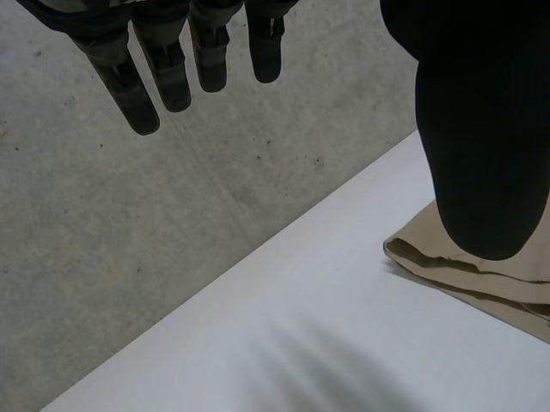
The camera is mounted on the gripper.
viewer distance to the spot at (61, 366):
56.6 cm
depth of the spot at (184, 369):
42.0 cm
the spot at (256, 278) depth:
53.8 cm
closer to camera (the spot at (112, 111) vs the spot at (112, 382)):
The spot at (112, 382)
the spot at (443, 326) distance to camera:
24.6 cm
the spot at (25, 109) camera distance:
54.3 cm
